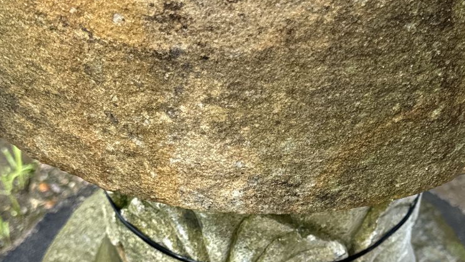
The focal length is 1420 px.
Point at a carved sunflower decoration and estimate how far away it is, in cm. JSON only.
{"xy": [254, 257], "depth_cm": 102.6}
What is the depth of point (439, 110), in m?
0.854
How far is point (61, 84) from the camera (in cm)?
85.3
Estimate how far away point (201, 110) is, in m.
0.827
